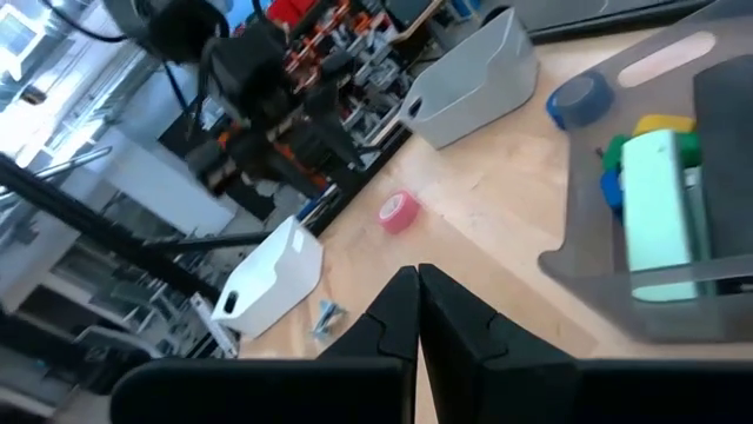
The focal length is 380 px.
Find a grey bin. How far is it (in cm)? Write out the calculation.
Location: (464, 100)
Opposite edges: (412, 130), (531, 45)
Size in pixels = √((531 - 412)² + (130 - 45)²) = 146 px
True size ≈ 19.7 cm
Distance = focal length · true size / size in pixels = 380 · 19.7 / 146 = 51.3 cm
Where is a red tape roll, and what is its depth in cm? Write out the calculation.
Location: (401, 207)
Opposite edges: (384, 227), (414, 197)
Size in pixels = √((414 - 384)² + (227 - 197)²) = 42 px
True size ≈ 5.9 cm
Distance = focal length · true size / size in pixels = 380 · 5.9 / 42 = 53.4 cm
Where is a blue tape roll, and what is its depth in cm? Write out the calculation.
Location: (584, 98)
Opposite edges: (570, 81), (595, 121)
Size in pixels = √((595 - 570)² + (121 - 81)²) = 47 px
True size ≈ 3.8 cm
Distance = focal length · true size / size in pixels = 380 · 3.8 / 47 = 30.7 cm
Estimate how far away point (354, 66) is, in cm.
37.6
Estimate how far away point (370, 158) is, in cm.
76.7
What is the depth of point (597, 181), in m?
0.29
